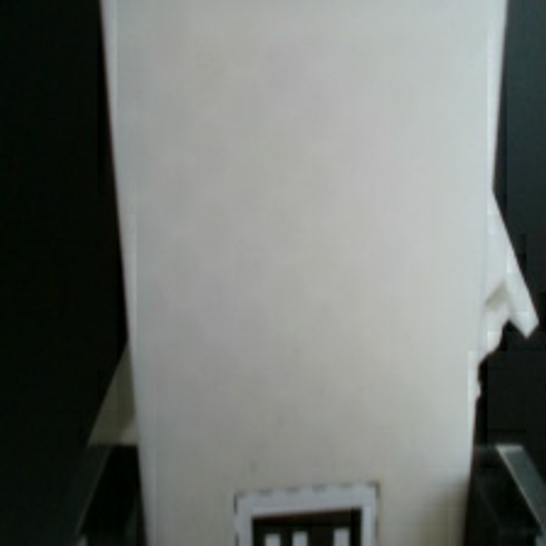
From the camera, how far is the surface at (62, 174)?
roughly 21.3 centimeters
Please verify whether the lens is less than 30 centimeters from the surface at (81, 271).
yes
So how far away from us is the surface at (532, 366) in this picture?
roughly 25.9 centimeters
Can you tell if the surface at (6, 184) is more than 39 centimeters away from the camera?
no
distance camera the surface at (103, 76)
roughly 20.5 centimeters
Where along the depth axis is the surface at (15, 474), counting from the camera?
roughly 23.9 centimeters
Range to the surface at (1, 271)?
roughly 22.0 centimeters
